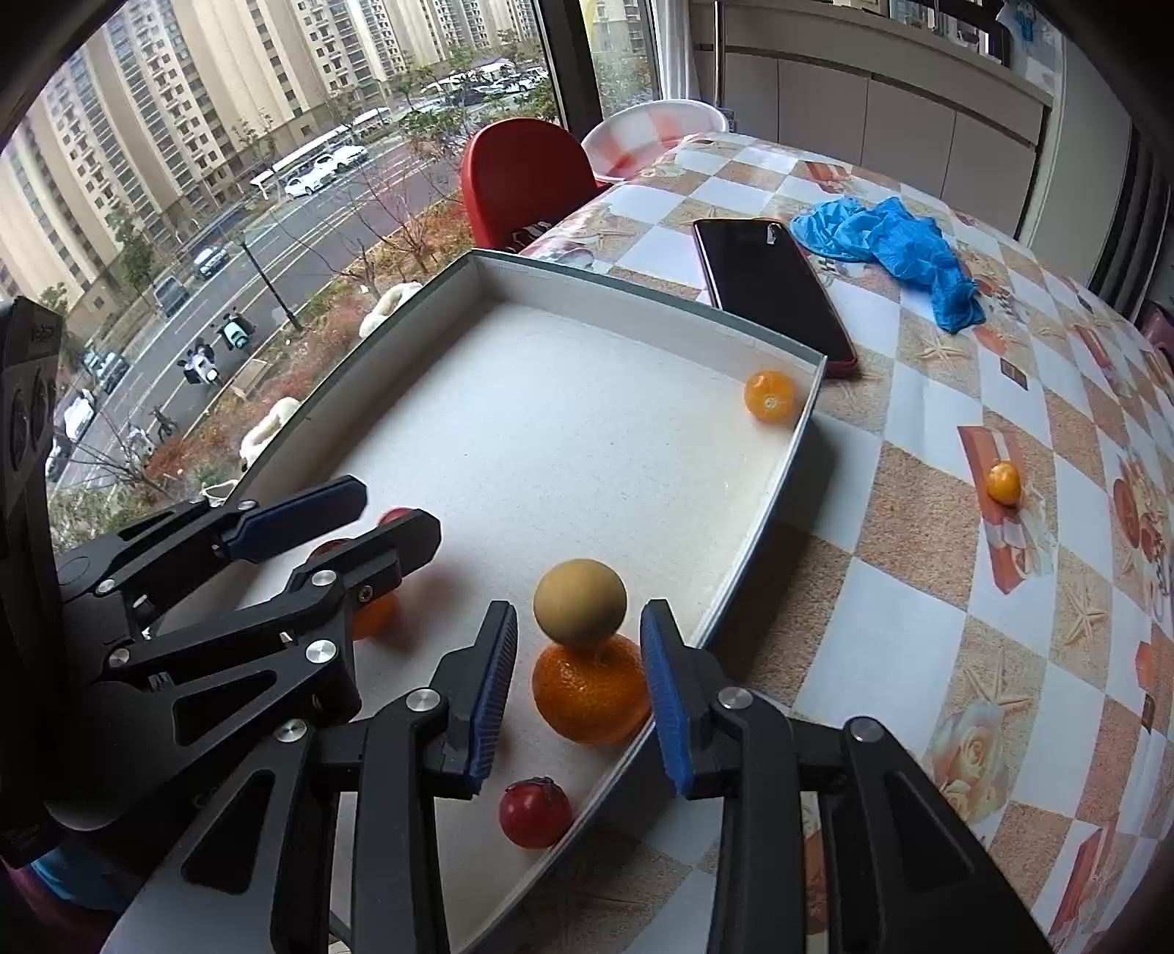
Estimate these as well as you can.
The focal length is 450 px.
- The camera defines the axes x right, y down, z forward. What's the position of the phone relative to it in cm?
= 11.4, -13.9, 23.7
